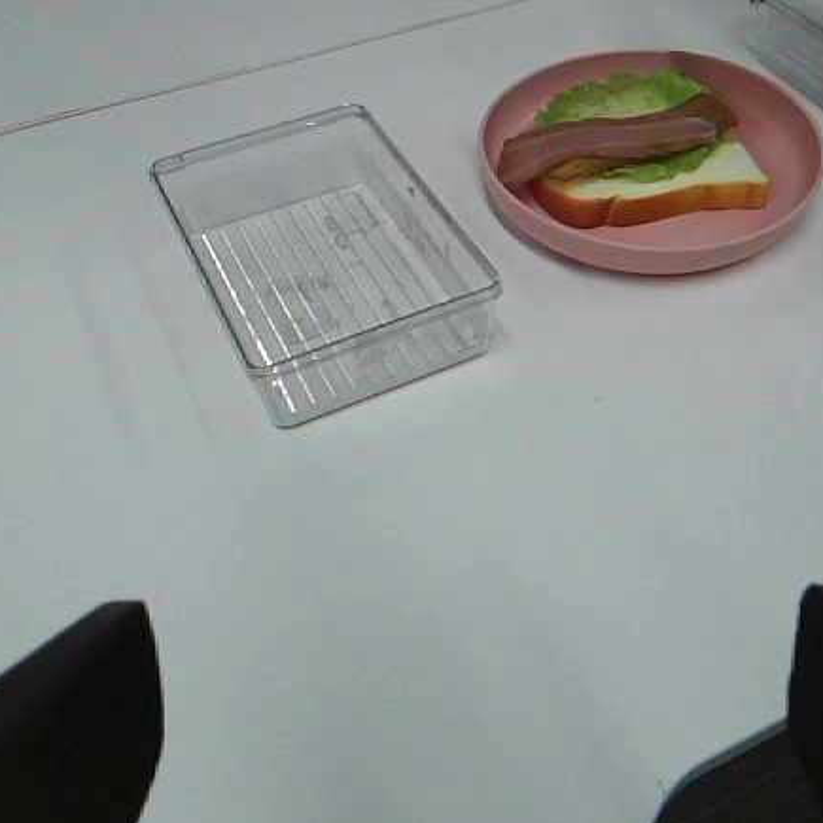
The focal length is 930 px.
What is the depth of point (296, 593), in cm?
40.6
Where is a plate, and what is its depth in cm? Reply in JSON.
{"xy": [702, 241], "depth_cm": 54.9}
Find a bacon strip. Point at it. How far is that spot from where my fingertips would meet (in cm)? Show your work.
Where the fingertips would meet: pixel (468, 658), depth ≈ 12.1 cm
Bacon strip: pixel (627, 140), depth ≈ 56.3 cm
Forward = object depth - fingertip depth = 56.3 - 12.1 = 44.2 cm
Right of the fingertips ≈ 9.5 cm
Down from the fingertips ≈ -19.5 cm
Total distance = sqrt(forward^2 + right^2 + down^2) = sqrt(44.2^2 + 9.5^2 + (-19.5)^2) = 49.2 cm
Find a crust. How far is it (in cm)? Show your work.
Position in the image: (579, 212)
Opposite edges: (539, 203), (765, 205)
Apparent span = sqrt((765 - 539)^2 + (205 - 203)^2) = 226 px
Actual span ≈ 13.6 cm
Depth = focal length * actual span / apparent span = 930 * 13.6 / 226 = 56.0 cm
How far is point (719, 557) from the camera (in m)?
0.414
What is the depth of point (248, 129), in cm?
64.3
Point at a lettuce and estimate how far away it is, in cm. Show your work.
Position in the image: (627, 95)
Opposite edges: (551, 101), (704, 87)
Apparent span = sqrt((704 - 551)^2 + (101 - 87)^2) = 154 px
Actual span ≈ 9.8 cm
Depth = focal length * actual span / apparent span = 930 * 9.8 / 154 = 59.2 cm
